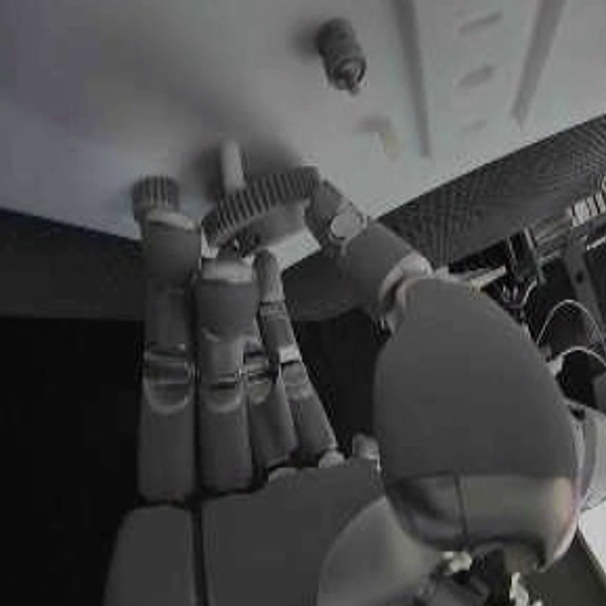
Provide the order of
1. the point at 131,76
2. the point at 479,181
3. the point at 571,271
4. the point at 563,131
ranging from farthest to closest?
the point at 571,271 > the point at 479,181 > the point at 563,131 > the point at 131,76

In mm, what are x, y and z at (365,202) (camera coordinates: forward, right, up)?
(200, 46, 60)

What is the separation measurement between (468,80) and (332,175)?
84mm

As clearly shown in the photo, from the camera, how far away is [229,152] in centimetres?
11.2

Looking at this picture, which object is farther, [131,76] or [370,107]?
[370,107]

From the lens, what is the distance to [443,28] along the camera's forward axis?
0.072m

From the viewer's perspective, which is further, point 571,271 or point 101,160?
point 571,271

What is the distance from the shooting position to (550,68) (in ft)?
0.296

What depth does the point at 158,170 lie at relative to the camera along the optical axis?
0.367 feet

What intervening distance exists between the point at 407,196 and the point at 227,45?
173mm

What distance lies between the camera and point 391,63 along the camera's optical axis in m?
0.093

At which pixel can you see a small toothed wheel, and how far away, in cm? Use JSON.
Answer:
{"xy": [252, 198], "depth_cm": 10.7}

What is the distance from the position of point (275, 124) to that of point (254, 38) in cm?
3.7

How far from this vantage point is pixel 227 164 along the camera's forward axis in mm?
111

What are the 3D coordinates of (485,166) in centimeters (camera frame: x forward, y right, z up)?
(19.2, 14.9, 9.2)

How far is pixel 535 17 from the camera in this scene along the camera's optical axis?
65mm

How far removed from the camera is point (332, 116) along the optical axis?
0.375ft

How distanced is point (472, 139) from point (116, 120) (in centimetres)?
18.8
